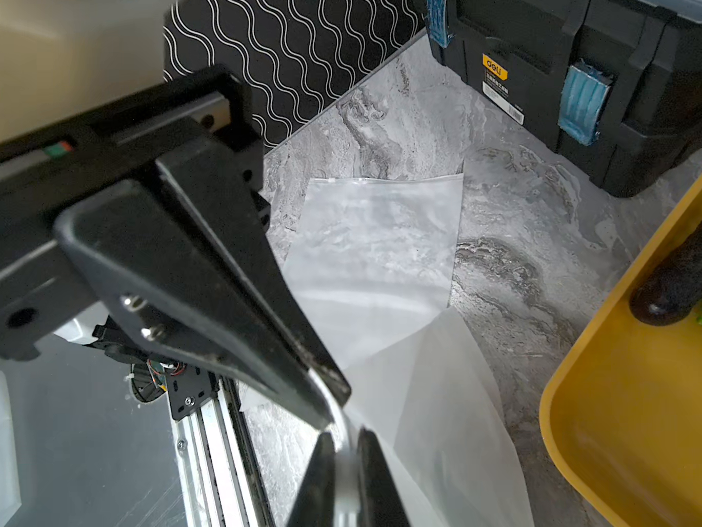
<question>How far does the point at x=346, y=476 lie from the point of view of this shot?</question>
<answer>8.4 centimetres.</answer>
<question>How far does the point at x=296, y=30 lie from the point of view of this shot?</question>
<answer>59.0 centimetres.</answer>
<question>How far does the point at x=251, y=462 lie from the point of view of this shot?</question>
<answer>43.5 centimetres.</answer>
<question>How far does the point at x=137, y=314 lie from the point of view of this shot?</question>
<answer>10.3 centimetres.</answer>
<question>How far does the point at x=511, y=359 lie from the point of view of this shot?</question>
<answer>37.2 centimetres.</answer>
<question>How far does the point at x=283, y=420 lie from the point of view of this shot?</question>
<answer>43.2 centimetres.</answer>
